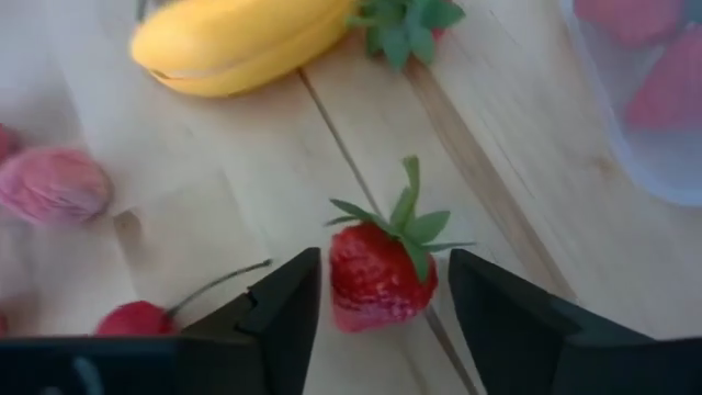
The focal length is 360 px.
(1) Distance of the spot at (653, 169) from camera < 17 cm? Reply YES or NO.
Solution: YES
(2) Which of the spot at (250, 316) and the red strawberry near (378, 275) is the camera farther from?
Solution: the red strawberry near (378, 275)
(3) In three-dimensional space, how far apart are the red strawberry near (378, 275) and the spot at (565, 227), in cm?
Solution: 7.2 cm
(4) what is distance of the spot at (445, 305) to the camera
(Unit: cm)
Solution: 11.5 cm
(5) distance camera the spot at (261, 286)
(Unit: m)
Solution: 0.077 m
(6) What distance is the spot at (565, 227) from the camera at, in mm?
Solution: 120 mm
